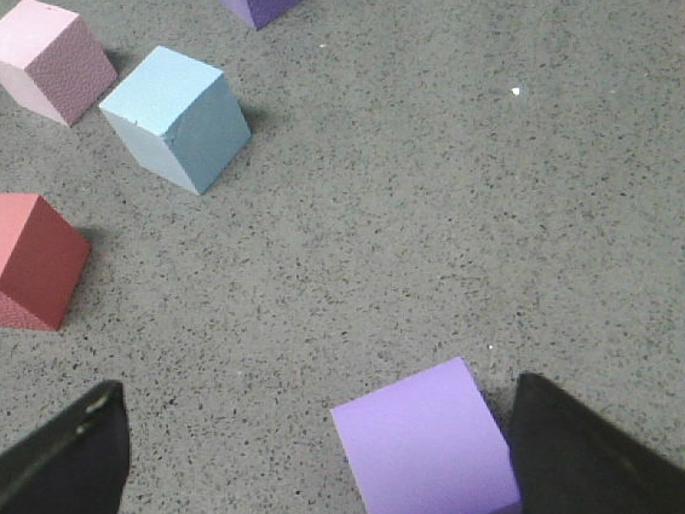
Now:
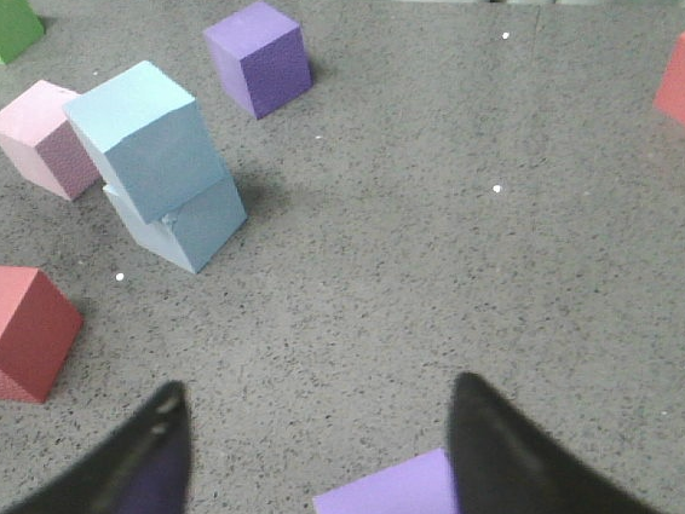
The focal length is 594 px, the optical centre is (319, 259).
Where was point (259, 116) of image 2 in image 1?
[259, 27]
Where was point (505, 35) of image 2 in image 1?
out of view
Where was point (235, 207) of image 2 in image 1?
[238, 124]
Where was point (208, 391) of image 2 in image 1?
[222, 312]
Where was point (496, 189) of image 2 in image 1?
[515, 91]
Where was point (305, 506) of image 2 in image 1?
[324, 419]
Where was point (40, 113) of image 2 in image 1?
[28, 32]
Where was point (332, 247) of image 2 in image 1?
[342, 162]
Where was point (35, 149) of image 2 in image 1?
[26, 71]
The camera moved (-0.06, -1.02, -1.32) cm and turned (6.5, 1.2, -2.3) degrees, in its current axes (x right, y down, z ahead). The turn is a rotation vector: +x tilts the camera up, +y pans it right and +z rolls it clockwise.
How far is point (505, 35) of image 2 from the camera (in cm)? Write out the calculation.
Match in image 1: out of view, so can't triangulate
Depth ≈ 52.9 cm
